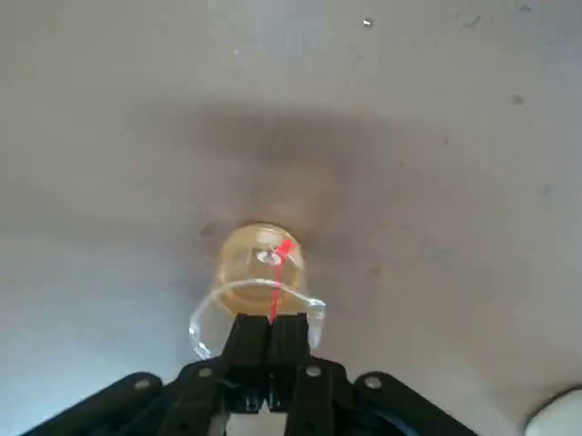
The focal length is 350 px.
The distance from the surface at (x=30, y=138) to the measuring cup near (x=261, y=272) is 20 cm.
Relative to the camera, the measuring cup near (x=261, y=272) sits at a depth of 23 cm.
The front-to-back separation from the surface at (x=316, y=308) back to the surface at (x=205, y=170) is 5 cm.
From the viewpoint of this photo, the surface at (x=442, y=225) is 29 cm away.
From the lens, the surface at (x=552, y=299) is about 33 cm away.
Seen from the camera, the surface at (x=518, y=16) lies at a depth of 23 cm.
